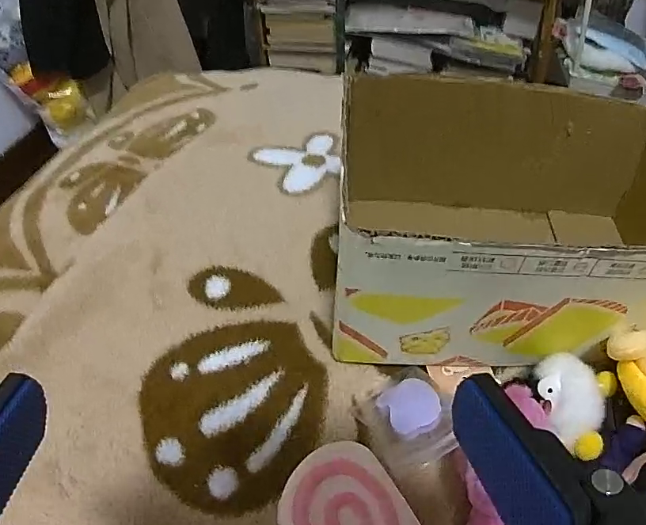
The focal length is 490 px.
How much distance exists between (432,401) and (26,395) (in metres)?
0.196

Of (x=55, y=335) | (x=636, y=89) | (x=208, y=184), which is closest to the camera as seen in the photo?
(x=55, y=335)

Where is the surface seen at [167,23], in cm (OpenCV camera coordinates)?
(-34.4, -55.0, 98.3)

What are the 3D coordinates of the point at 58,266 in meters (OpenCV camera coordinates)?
(-0.213, 0.005, 0.354)

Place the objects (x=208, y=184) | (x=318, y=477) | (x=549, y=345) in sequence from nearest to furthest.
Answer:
1. (x=318, y=477)
2. (x=549, y=345)
3. (x=208, y=184)

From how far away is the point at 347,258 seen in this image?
0.214 m

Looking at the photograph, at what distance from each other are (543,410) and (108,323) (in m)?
0.273

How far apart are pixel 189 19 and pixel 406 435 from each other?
1.101 metres

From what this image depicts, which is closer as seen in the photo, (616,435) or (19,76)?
(616,435)

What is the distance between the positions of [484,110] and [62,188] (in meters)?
0.377

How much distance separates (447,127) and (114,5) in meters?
0.949

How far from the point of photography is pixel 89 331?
297 mm

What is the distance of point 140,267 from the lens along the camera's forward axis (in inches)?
13.02

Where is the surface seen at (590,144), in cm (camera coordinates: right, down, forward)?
(20.2, -8.3, 31.7)

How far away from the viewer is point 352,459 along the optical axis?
0.204 m

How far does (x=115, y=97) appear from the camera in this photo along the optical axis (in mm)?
1060

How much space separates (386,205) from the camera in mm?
368

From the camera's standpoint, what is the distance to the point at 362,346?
10.63 inches

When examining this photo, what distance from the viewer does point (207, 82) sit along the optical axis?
0.564 meters

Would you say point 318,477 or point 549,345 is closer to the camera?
point 318,477

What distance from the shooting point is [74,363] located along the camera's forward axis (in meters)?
0.281

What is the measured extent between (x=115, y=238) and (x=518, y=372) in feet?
0.983

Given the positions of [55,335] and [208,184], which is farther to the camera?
[208,184]
